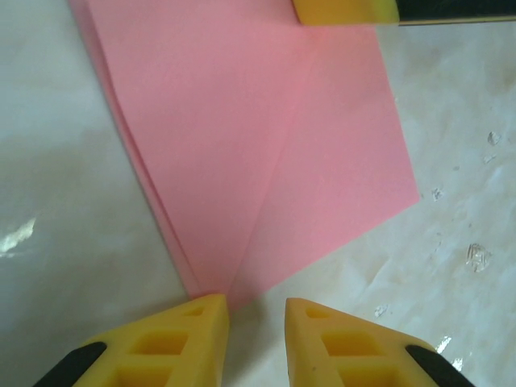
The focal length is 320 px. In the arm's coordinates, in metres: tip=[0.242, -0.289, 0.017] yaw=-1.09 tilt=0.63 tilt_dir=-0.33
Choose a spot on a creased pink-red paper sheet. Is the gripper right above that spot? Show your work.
Creased pink-red paper sheet: at (256, 118)
Going straight down, the gripper lands at: (246, 305)
Error right in the image ~ 0.002 m
Error up in the image ~ 0.058 m
Image right, in the arm's axes = (cos(yaw), sin(yaw)) = (cos(-1.09), sin(-1.09)) = (0.462, -0.887)
Image up, in the arm's axes = (-sin(yaw), cos(yaw)) = (0.887, 0.462)
Move = error right * image right + error up * image up = 0.002 * (0.462, -0.887) + 0.058 * (0.887, 0.462) = (0.052, 0.025) m
New position = tip + move = (0.242, -0.289) + (0.052, 0.025) = (0.294, -0.264) m
Length of the move = sqrt(0.052**2 + 0.025**2) = 0.058 m
Lined up (within 0.02 m)? 0.058 >= 0.02, so no
